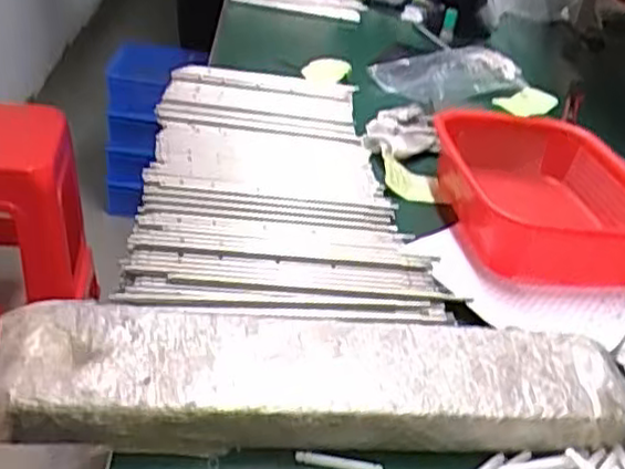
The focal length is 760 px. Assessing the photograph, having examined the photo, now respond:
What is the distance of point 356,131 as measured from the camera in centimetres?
101.1

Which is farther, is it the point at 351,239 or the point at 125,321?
the point at 351,239

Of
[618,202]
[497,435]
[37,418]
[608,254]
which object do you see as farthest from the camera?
[618,202]

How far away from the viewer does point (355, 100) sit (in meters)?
1.13

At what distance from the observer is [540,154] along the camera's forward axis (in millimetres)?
956

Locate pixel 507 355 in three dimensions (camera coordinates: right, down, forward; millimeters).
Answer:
(150, 93, 575)

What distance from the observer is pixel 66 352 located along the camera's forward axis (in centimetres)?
50.0

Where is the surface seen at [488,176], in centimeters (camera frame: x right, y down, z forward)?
(22.4, -7.4, 96.3)

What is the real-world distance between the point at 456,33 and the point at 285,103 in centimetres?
68.6

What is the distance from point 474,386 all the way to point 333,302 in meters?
0.13

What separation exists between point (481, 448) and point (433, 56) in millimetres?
904

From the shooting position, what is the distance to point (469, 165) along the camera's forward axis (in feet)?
3.14

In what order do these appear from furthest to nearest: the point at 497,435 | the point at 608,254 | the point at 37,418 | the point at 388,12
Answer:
the point at 388,12, the point at 608,254, the point at 497,435, the point at 37,418

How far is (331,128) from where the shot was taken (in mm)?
1037

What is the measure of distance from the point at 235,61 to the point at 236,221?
0.49 metres

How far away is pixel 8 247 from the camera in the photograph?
173.5cm

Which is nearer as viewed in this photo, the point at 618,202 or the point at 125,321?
the point at 125,321

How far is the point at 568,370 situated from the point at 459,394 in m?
0.10

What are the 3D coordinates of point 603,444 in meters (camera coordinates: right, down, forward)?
(0.211, 0.152, 0.535)

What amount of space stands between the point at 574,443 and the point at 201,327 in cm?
28.1

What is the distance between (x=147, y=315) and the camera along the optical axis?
0.55 metres

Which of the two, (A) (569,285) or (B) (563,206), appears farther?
(B) (563,206)

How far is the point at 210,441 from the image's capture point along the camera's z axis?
490 mm
